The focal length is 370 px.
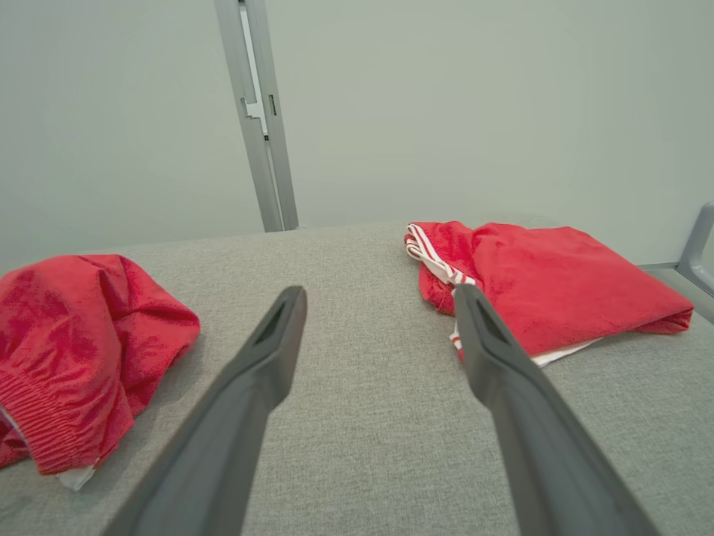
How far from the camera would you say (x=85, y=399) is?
0.628 ft

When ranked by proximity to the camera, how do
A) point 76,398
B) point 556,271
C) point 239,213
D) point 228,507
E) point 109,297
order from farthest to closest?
point 239,213, point 556,271, point 109,297, point 76,398, point 228,507

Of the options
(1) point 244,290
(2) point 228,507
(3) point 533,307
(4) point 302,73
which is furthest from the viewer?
(4) point 302,73

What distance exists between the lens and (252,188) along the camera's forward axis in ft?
2.46

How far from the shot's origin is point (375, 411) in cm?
23.1

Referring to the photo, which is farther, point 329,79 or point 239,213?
point 239,213

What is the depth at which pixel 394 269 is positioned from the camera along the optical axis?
0.37 m

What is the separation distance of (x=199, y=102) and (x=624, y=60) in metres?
0.80

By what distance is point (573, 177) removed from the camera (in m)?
0.78

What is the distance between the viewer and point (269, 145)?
28.37 inches

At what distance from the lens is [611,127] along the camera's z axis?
2.393 ft

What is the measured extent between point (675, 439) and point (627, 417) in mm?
26

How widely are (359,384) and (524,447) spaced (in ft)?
0.64

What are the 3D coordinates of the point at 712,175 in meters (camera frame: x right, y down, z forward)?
(0.810, -0.210, 0.790)

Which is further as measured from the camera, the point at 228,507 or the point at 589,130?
the point at 589,130

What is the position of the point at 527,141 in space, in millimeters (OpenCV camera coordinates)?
(347, -258, 740)

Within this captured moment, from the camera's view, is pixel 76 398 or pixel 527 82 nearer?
pixel 76 398

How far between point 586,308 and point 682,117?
760mm

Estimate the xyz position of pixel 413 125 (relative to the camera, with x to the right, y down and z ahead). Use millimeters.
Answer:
(110, -277, 714)

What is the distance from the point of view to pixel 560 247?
346 mm

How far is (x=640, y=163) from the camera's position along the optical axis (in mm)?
772

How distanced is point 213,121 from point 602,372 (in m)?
0.70

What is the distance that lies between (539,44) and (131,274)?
750mm
